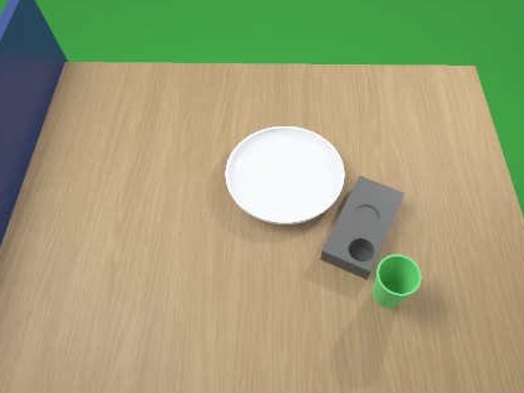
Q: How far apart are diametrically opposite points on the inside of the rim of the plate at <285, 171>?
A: 8.2 inches
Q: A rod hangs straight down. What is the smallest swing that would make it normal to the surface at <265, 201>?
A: 2 degrees
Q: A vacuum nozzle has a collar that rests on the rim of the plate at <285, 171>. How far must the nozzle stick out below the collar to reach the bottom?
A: 1.1 inches
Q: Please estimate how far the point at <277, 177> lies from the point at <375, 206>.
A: 7.6 inches
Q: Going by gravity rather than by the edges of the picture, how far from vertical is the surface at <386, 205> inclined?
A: 90 degrees
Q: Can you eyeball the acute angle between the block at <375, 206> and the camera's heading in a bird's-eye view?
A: 32 degrees
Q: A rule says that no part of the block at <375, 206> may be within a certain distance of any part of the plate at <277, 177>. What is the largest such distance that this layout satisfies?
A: 0.7 inches
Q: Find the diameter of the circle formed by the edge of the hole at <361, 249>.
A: 1.7 inches
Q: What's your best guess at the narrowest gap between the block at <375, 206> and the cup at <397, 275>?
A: 0.5 inches
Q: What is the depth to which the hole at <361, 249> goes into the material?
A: 1.2 inches
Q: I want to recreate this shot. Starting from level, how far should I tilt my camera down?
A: 57 degrees
